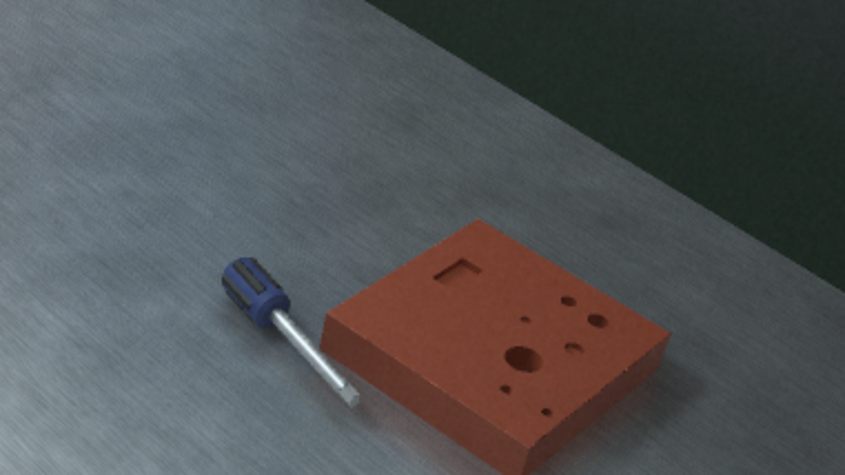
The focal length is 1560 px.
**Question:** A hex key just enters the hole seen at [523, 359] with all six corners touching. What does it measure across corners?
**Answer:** 2 cm.

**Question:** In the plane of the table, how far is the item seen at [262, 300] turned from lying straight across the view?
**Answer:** 53 degrees.

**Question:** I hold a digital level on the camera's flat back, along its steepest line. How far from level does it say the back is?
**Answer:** 55 degrees.

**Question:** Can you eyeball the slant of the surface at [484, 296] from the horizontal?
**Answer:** 0 degrees.

